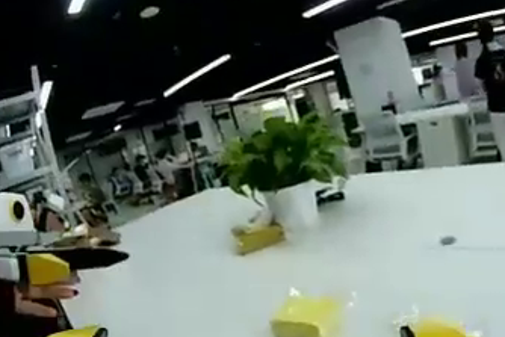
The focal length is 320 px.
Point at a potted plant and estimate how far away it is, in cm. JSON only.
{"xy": [278, 162], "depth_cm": 78.0}
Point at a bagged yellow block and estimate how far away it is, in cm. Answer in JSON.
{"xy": [306, 324], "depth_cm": 40.9}
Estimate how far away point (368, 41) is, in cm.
523.1
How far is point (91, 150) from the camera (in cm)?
551.4
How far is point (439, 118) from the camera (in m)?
2.766
